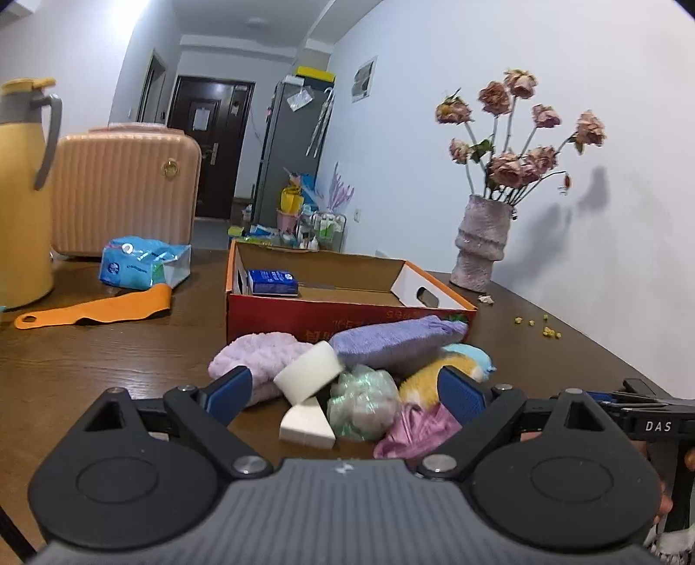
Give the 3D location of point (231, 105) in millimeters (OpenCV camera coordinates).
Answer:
(-1666, -2667, 3962)

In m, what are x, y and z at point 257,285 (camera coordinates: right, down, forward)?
(-0.138, -0.006, 0.489)

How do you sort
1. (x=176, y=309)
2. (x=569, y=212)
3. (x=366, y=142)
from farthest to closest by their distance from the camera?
(x=366, y=142) → (x=569, y=212) → (x=176, y=309)

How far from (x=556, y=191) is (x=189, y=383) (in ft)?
3.167

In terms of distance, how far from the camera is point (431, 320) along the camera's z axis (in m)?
0.322

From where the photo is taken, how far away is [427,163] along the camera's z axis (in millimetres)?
1405

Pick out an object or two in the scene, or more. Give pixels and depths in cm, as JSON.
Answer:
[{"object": "worktop", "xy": [87, 361], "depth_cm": 25.0}, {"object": "cardboard box", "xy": [348, 313], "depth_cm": 36.0}, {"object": "blue packet", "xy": [273, 281], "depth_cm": 49.8}]

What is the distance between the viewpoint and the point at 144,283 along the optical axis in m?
0.411

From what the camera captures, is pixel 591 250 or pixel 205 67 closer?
pixel 591 250

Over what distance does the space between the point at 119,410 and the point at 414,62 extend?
6.533ft

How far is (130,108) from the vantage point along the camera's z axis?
88.88 inches

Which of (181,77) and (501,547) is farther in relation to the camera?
(181,77)

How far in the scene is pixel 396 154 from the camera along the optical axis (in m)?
1.674

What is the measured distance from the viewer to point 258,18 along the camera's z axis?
272.0cm

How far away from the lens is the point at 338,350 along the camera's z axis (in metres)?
0.268

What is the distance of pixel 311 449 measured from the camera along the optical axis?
240 mm

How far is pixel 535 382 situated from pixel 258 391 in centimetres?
38.3

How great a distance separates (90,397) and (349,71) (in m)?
3.057
